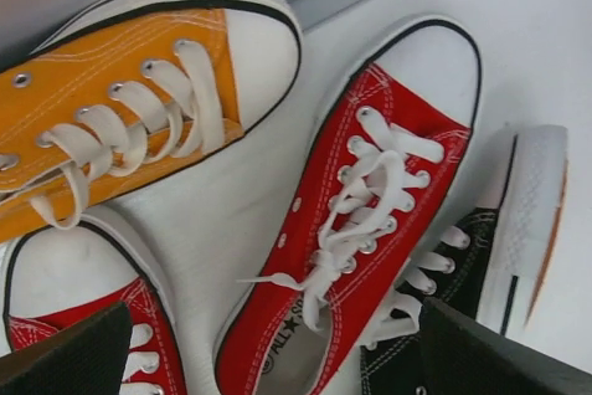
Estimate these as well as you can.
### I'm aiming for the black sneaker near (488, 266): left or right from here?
right

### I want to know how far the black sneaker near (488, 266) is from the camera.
25.7 cm

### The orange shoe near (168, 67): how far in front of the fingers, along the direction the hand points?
10.2 cm

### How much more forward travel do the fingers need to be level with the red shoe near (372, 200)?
10.2 cm

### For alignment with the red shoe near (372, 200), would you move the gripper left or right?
right

